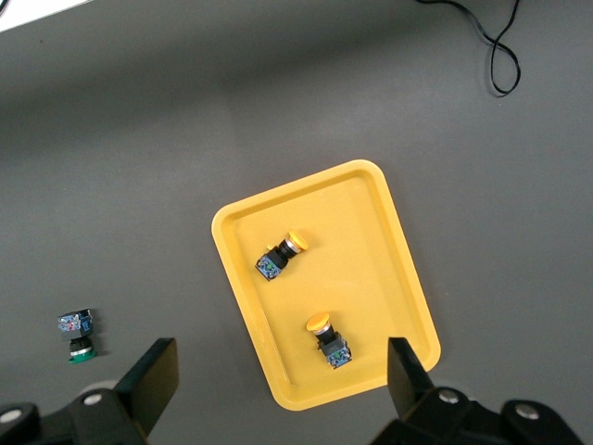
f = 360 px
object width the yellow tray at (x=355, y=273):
26.5 centimetres
